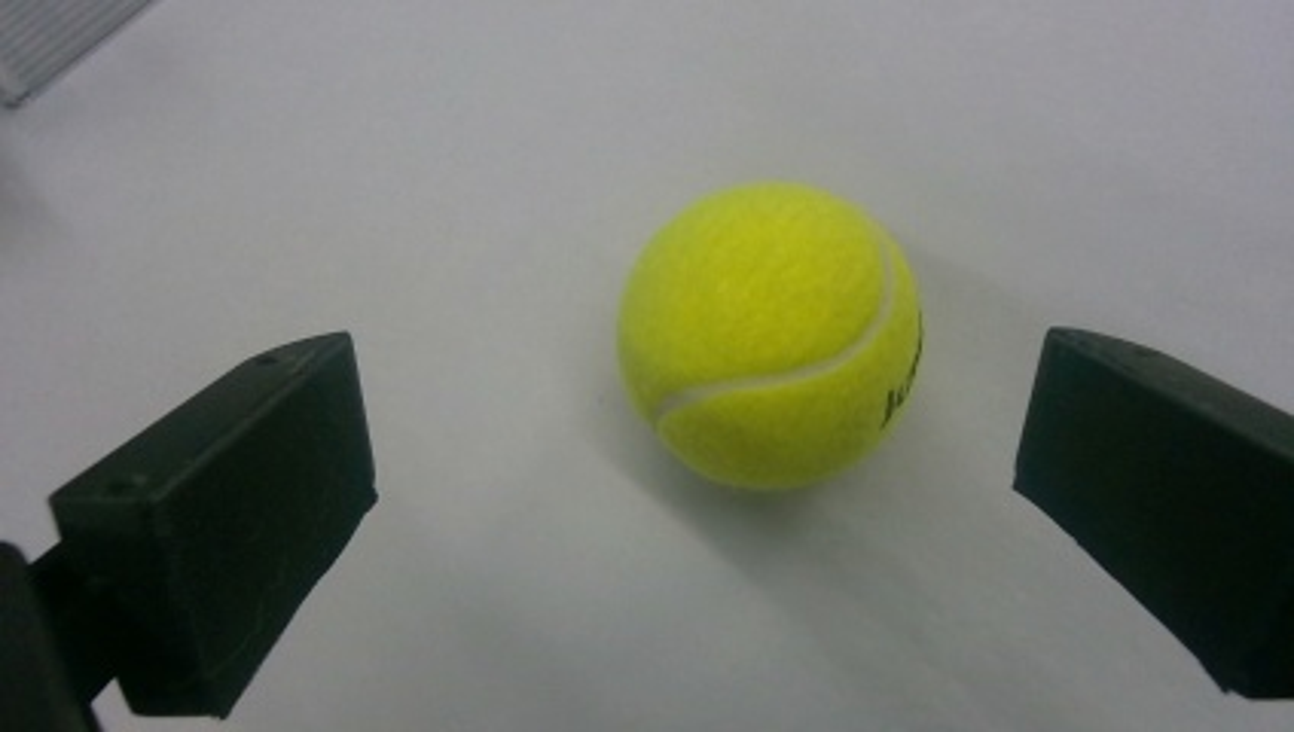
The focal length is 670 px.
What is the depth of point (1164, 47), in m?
0.198
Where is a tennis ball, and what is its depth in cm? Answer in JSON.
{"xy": [770, 309], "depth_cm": 11.7}
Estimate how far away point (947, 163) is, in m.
0.196
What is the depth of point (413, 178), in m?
0.235
